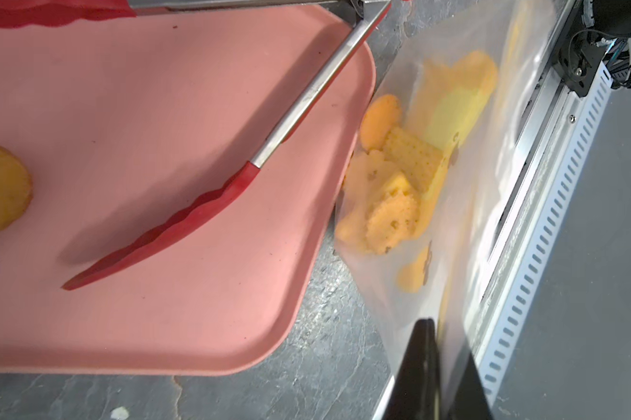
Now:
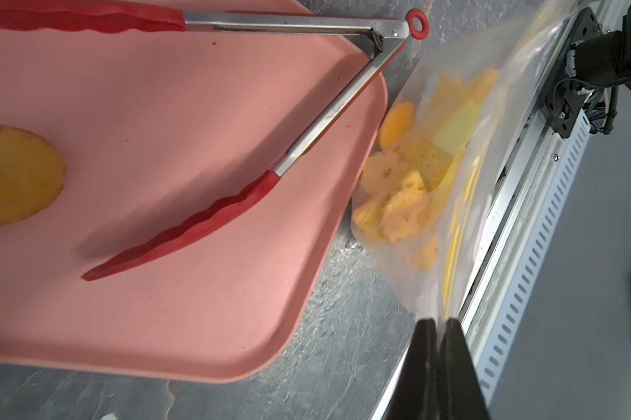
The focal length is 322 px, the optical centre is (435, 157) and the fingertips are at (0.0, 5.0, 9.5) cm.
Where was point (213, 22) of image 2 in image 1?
[164, 4]
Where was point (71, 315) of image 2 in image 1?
[64, 321]
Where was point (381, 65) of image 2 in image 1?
[364, 34]
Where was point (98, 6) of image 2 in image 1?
out of view
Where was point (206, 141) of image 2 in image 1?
[180, 136]
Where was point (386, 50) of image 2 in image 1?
[367, 17]
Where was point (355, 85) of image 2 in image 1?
[335, 60]
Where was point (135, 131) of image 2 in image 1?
[101, 131]
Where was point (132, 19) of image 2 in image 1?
[70, 9]
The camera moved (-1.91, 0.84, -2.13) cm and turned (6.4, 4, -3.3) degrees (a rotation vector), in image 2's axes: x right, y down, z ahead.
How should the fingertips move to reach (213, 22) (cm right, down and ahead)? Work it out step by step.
Same point in image 1: (164, 4)
Lens distortion: small
With the camera's turn undone = (164, 4) rotated by (-6.4, -4, 3.3) degrees = (147, 22)
Parallax in x = 147 - 213 = -66 px
Pixels from centre = 147 - 435 = -288 px
Depth = (focal length * move right - pixels from centre * move ahead) / parallax = (322 * (-1.91) - (-288) * (-2.13)) / (-66) = (-615.02 - 613.44) / (-66) = -1228.46 / (-66) = 18.6 cm
Right of the camera ~ -12.9 cm
Down from the camera ~ -7.3 cm
Offset = (right, down, depth) - fingertips = (-12.9, -7.3, 18.6) - (0.0, 5.0, 9.5) = (-12.9, -12.3, 9.1) cm
Between the fingers? no
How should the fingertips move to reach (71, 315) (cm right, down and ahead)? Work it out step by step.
Same point in image 1: (64, 321)
Lens distortion: small
With the camera's turn undone = (64, 321) rotated by (-6.4, -4, 3.3) degrees = (-34, 361)
Parallax in x = -34 - 71 = -105 px
Pixels from centre = -34 - 435 = -469 px
Depth = (focal length * move right - pixels from centre * move ahead) / parallax = (322 * (-1.91) - (-469) * (-2.13)) / (-105) = (-615.02 - 998.97) / (-105) = -1613.99 / (-105) = 15.4 cm
Right of the camera ~ -17.5 cm
Down from the camera ~ 7.1 cm
Offset = (right, down, depth) - fingertips = (-17.5, 7.1, 15.4) - (0.0, 5.0, 9.5) = (-17.5, 2.1, 5.9) cm
Between the fingers? no
